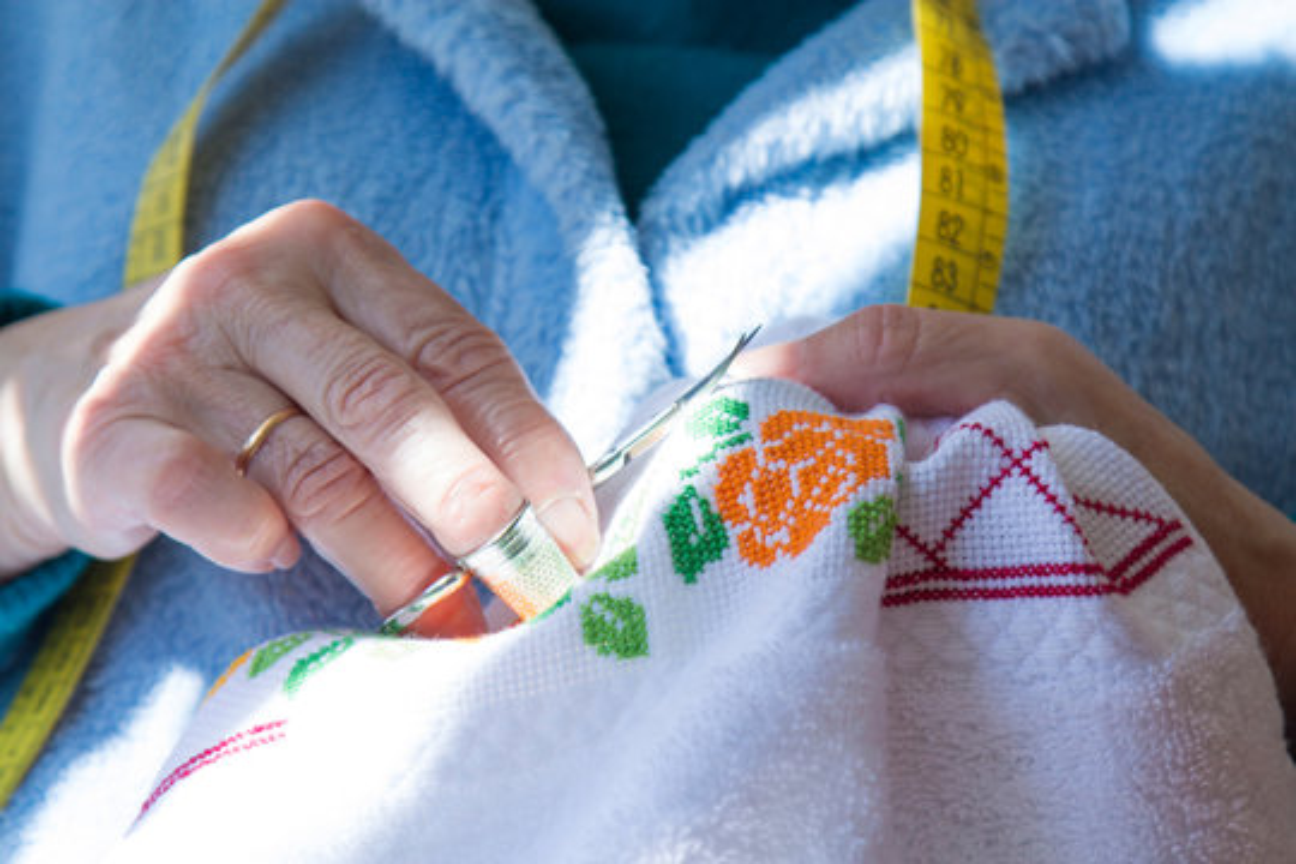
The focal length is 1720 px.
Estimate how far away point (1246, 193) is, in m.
0.439
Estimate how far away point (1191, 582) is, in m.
0.320
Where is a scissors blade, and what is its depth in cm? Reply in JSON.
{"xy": [663, 418], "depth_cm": 34.7}
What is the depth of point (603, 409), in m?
0.411
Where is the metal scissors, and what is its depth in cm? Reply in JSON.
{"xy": [531, 543], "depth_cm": 33.7}
